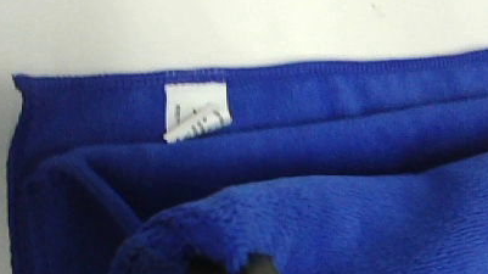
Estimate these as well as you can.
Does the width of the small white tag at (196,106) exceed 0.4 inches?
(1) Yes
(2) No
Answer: (1)
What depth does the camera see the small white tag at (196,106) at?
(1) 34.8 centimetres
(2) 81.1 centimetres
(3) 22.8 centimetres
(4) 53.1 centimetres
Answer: (3)
